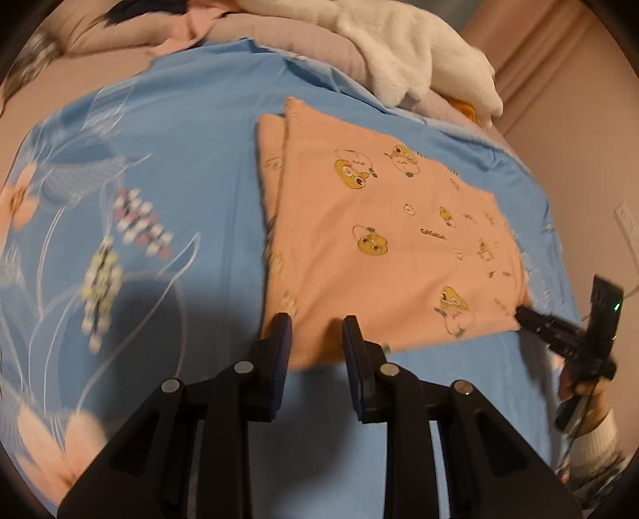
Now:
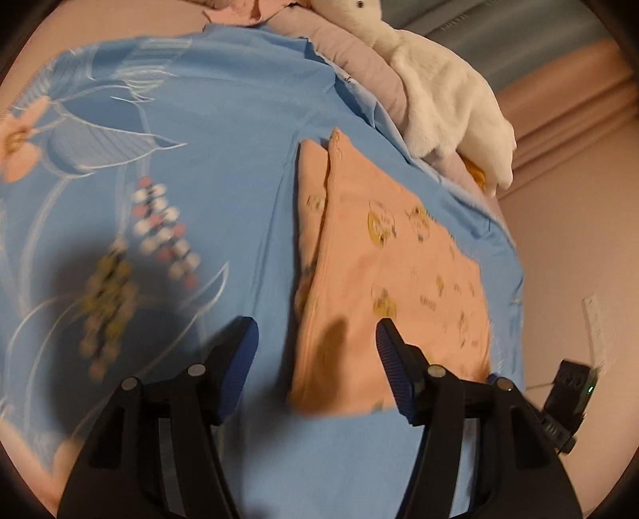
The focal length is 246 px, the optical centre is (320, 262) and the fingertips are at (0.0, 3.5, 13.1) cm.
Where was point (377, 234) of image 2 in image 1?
[350, 176]
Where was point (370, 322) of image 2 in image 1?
[357, 261]
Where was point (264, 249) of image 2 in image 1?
[233, 215]
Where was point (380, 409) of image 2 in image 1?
[388, 351]
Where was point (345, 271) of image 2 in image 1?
[314, 219]
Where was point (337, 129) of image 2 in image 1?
[290, 97]
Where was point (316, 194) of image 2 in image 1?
[274, 157]
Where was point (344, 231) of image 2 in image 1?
[306, 182]
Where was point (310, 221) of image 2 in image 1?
[269, 181]
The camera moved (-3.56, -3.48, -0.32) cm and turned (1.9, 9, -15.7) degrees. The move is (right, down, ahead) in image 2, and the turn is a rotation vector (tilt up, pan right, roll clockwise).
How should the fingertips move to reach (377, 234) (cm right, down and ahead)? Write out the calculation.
In image 1: (350, 176)
Lens distortion: small
Without the rotation = (350, 176) rotated by (-1.9, -9, 15.7) degrees = (332, 192)
Disparity in x = 332 − 377 = -45 px
Pixels from centre = 332 − 320 = 12 px
Depth = (focal length × move right − pixels from centre × move ahead) / disparity = (246 × (-3.56) − 12 × (-0.32)) / (-45) = (-875.76 − (-3.84)) / (-45) = -871.92 / (-45) = 19.4 cm
Right of the camera = (x − centre x) × depth / focal length = (377 − 320) × 19.4 / 246 = 4.5 cm
Down from the camera = (y − centre y) × depth / focal length = (234 − 262) × 19.4 / 246 = -2.2 cm
From the fingertips = (right, down, depth) − fingertips = (4.5, -2.2, 19.4) − (0.0, 3.5, 13.1) = (4.5, -5.7, 6.3) cm
Would the fingertips close on that exact spot? no
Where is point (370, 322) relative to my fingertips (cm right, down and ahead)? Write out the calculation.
In image 1: (357, 261)
Lens distortion: small
Without the rotation = (357, 261) rotated by (-1.9, -9, 15.7) degrees = (316, 274)
Disparity in x = 316 − 370 = -54 px
Pixels from centre = 316 − 320 = -4 px
Depth = (focal length × move right − pixels from centre × move ahead) / disparity = (246 × (-3.56) − (-4) × (-0.32)) / (-54) = (-875.76 − 1.28) / (-54) = -877.04 / (-54) = 16.2 cm
Right of the camera ≈ 3.4 cm
Down from the camera ≈ 4.1 cm
From the fingertips = (right, down, depth) − fingertips = (3.4, 4.1, 16.2) − (0.0, 3.5, 13.1) = (3.4, 0.6, 3.1) cm
Would the fingertips close on that exact spot? no
